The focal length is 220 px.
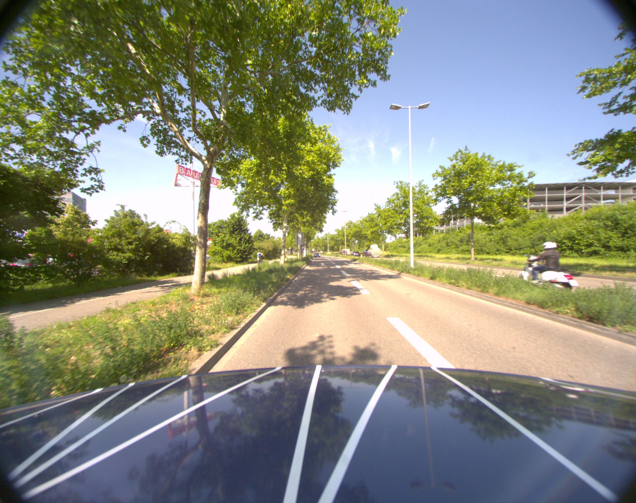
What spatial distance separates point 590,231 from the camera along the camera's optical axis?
2199 centimetres

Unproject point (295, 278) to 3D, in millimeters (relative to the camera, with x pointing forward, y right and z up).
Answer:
(12798, -1381, -1389)

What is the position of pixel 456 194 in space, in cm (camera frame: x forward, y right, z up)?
(2064, 1269, 544)

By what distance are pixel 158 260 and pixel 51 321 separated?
9.11 metres

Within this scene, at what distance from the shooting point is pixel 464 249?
38.5m

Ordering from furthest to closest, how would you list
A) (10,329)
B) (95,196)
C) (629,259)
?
1. (629,259)
2. (95,196)
3. (10,329)

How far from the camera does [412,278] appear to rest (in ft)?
36.6

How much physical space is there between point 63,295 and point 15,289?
49.1 inches

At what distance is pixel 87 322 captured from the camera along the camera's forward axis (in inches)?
216

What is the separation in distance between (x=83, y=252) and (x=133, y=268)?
8.16 feet

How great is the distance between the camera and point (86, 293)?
9048mm

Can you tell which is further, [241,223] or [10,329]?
[241,223]

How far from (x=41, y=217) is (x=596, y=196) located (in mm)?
120988

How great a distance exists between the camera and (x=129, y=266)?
1320cm

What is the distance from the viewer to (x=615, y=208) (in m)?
22.4

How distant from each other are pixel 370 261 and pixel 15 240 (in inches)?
867

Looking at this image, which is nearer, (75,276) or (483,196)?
(75,276)

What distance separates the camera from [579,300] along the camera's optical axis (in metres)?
4.39

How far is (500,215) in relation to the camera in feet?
62.6

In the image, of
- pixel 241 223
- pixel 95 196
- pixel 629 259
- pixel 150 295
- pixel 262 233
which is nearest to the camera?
pixel 95 196

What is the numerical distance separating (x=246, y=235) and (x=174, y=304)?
2366cm

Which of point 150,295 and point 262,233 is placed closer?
point 150,295

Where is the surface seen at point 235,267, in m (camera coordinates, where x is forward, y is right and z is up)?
(24.10, -9.05, -1.41)
